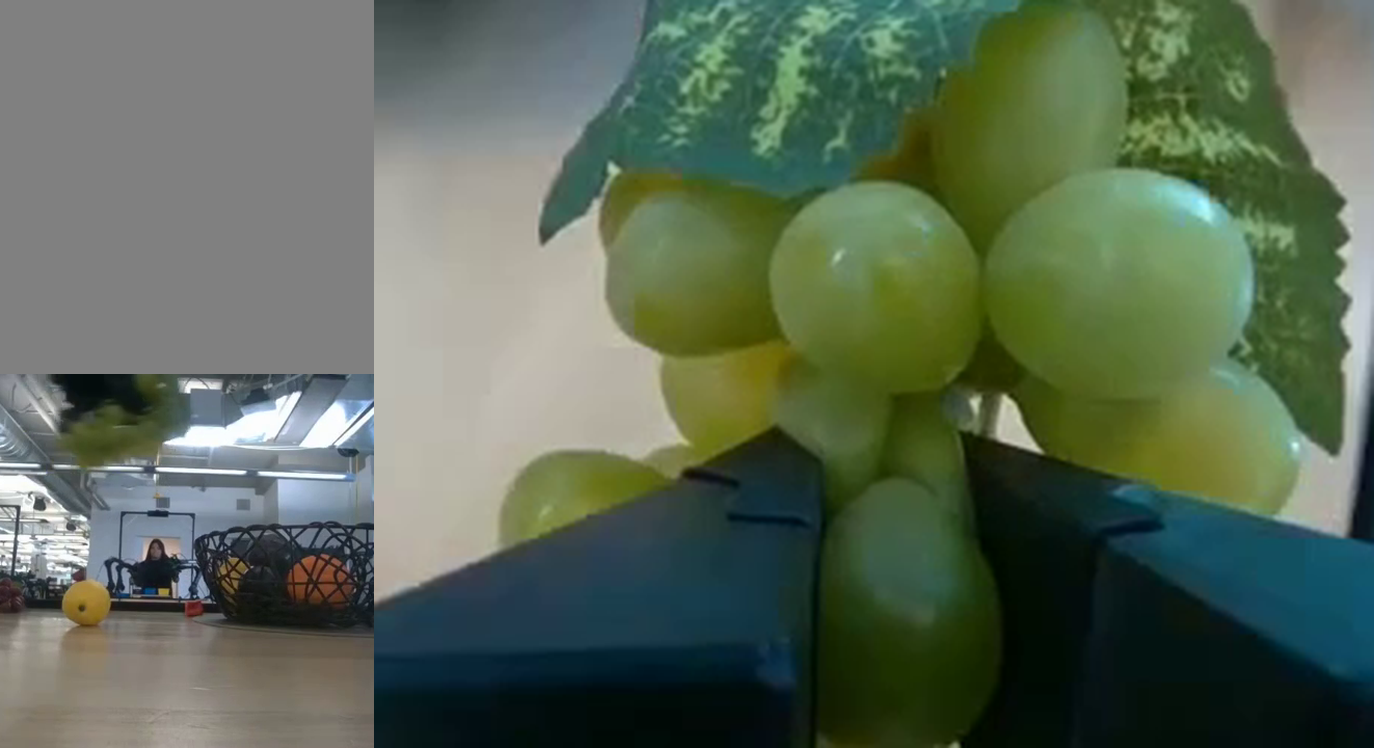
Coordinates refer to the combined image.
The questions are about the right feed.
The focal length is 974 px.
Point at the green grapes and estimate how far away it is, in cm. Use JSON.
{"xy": [944, 295], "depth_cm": 9.1}
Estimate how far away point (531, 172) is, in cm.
30.7
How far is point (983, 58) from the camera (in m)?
0.10
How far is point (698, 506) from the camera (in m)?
0.07
